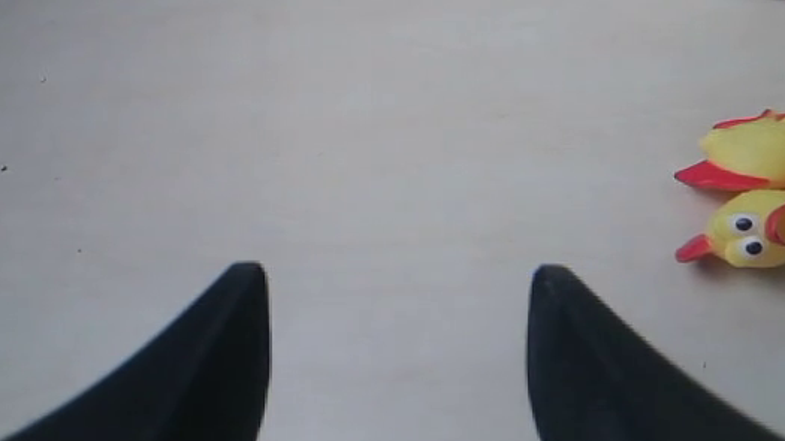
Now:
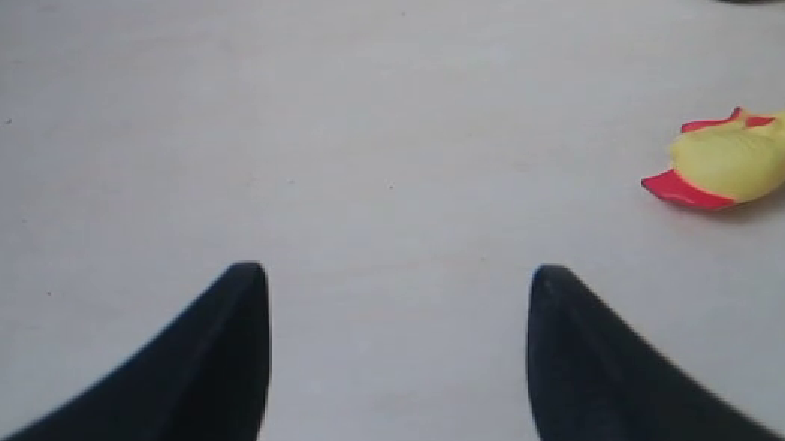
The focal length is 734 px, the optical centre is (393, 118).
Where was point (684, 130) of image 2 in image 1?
[716, 127]
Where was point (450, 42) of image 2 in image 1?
[482, 23]
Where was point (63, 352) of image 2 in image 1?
[88, 309]
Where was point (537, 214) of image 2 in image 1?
[562, 200]
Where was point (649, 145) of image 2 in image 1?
[679, 137]
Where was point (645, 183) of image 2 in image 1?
[677, 175]
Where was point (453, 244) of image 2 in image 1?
[476, 225]
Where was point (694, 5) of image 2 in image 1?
out of view
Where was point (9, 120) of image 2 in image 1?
[41, 80]
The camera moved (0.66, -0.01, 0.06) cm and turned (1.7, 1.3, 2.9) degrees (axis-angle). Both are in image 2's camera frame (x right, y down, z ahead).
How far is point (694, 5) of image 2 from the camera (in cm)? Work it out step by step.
Same point in image 1: out of view, so can't triangulate
Depth ≈ 49.1 cm
